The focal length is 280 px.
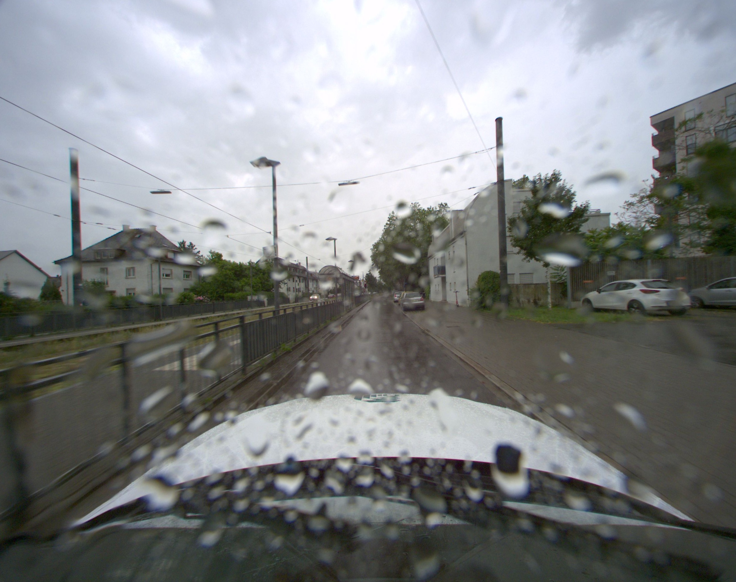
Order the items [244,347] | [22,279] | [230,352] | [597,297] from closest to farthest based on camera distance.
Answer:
[230,352], [244,347], [597,297], [22,279]

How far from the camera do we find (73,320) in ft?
39.3

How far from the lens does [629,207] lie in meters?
19.3

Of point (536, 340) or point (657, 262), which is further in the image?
point (657, 262)

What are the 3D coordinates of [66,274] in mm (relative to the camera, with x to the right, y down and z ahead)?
(-42111, -2020, 37761)

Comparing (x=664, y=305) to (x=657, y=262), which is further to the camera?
(x=657, y=262)

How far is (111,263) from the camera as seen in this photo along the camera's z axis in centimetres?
3745

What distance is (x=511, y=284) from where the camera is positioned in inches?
649

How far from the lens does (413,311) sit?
2062 cm

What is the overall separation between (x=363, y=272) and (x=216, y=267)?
24035 millimetres

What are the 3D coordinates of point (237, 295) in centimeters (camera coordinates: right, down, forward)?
(-1874, 88, 3803)

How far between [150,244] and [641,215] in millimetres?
55679

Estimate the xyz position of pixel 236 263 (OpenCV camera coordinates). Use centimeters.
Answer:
(-2278, -431, 4583)

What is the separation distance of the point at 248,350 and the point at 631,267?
62.0ft

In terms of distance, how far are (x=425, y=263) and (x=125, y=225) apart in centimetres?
4744

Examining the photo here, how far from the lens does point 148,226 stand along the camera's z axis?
43175 mm

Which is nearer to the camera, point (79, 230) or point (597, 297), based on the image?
point (597, 297)

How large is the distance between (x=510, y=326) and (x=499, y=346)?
407 centimetres

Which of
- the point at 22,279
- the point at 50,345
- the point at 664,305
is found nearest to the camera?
the point at 50,345

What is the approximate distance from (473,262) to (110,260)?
46.1 metres

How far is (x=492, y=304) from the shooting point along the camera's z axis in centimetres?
1655

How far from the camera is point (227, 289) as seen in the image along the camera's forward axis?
43.3 meters

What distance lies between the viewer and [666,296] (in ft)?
34.2
